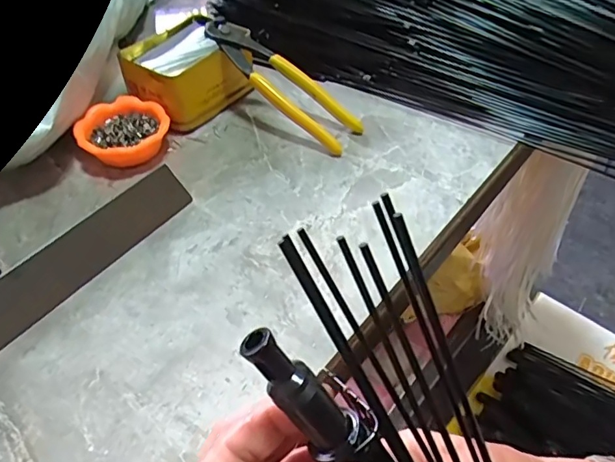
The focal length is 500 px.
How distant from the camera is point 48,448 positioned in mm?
274

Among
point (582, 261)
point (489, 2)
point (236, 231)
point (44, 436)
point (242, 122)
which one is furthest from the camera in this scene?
point (582, 261)

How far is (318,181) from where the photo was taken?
42.6 cm

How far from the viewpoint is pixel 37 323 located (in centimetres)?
33.3

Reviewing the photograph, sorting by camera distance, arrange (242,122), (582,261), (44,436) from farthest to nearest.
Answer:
(582,261) > (242,122) > (44,436)

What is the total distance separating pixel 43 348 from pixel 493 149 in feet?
1.276

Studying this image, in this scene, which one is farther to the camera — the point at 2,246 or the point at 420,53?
the point at 420,53

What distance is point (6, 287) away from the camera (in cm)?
32.8

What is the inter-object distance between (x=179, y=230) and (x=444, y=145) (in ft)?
0.815

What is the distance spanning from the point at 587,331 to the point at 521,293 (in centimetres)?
28.7

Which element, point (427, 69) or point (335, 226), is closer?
point (335, 226)

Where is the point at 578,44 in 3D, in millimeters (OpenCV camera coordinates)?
(278, -191, 515)

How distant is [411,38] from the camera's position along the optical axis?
1.773 ft

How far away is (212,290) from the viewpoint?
1.136ft

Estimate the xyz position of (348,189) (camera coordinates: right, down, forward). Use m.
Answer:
(0.034, -0.034, 0.420)

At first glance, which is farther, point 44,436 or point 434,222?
point 434,222

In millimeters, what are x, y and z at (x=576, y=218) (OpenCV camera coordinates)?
(789, -35, 1475)

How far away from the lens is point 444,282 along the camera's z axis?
104.3cm

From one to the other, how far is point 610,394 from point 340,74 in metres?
1.020

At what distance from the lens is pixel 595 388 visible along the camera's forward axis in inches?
44.49

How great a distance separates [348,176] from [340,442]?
26.9cm

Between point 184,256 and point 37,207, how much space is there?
0.137 meters

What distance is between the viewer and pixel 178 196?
40.2 centimetres
